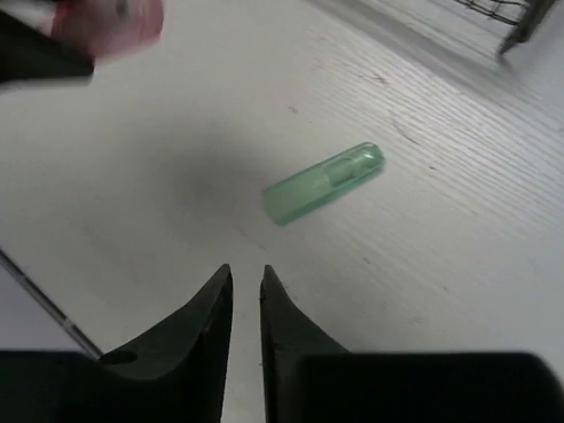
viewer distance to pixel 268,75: 0.320 meters
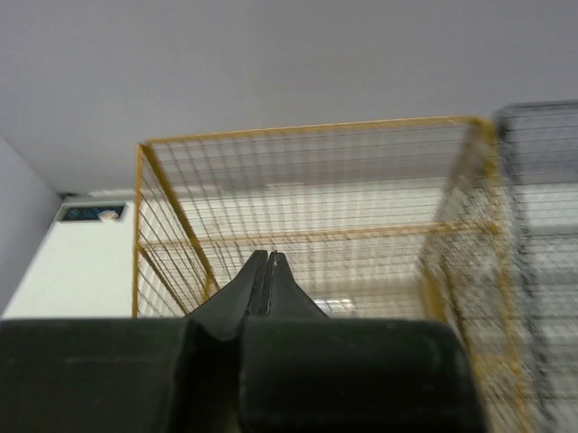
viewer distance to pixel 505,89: 0.425 meters
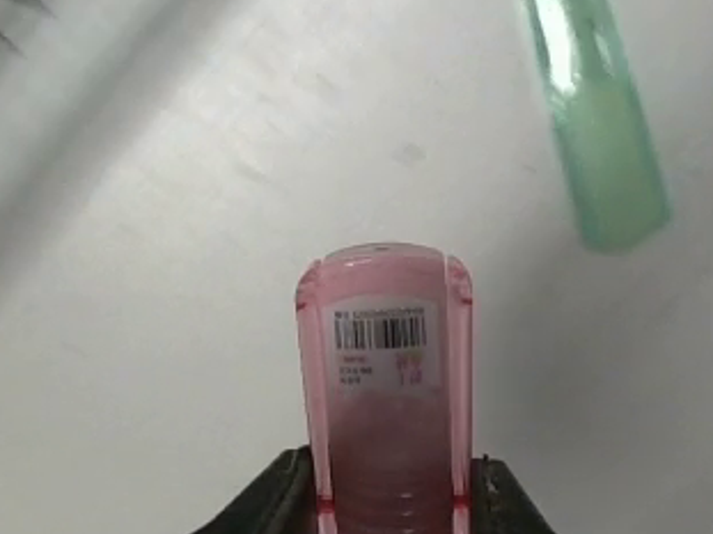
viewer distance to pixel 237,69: 0.279 meters
